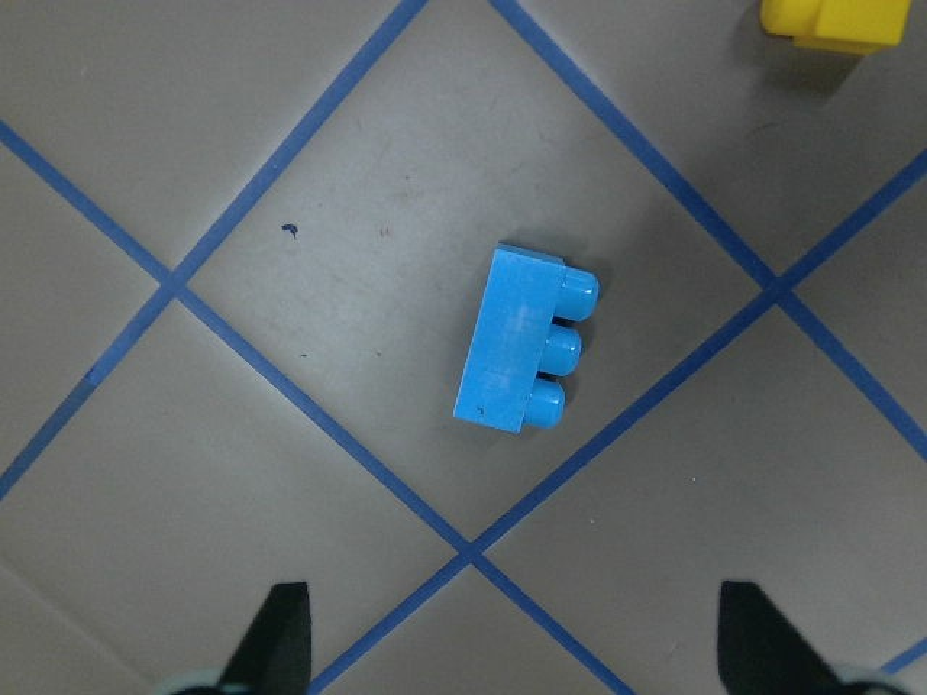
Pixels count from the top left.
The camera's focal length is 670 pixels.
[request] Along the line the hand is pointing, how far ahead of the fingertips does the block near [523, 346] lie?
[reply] Approx. 7.7 inches.
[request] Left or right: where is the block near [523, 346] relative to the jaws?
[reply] Should be right.
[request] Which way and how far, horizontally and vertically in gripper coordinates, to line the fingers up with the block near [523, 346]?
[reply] Go 0.6 inches to the right and 1.5 inches up.
